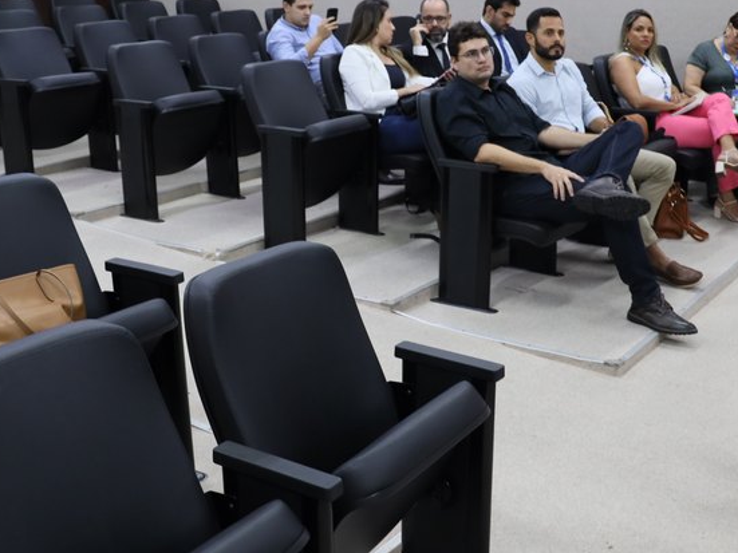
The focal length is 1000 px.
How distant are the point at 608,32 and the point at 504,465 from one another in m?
4.76

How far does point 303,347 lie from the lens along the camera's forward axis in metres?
1.86

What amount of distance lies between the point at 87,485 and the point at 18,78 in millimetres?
4549

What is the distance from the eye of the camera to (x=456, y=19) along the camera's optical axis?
757 centimetres

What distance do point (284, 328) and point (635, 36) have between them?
3985 mm

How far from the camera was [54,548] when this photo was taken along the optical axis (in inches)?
54.4

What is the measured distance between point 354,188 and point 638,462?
8.12ft

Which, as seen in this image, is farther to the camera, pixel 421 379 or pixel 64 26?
pixel 64 26

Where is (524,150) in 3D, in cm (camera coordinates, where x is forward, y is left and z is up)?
(393, -62, 50)

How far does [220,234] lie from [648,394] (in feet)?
7.49

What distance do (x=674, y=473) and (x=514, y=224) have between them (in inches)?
53.6

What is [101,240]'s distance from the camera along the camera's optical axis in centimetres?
470

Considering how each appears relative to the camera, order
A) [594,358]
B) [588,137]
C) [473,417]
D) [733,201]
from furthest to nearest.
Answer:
[733,201], [588,137], [594,358], [473,417]

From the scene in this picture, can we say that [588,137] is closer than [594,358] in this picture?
No

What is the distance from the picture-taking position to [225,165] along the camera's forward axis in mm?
5393

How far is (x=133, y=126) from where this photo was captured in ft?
15.9

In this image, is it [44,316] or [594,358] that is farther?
[594,358]

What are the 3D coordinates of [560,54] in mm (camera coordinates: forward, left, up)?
(4355, -845, 979)

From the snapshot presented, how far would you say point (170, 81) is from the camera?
17.2 ft

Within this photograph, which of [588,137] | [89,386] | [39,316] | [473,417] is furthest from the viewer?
[588,137]

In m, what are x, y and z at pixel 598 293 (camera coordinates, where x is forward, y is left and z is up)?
(4.04, -0.94, -0.07)

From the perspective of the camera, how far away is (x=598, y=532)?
7.77 feet

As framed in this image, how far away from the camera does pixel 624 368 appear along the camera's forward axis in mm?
3350
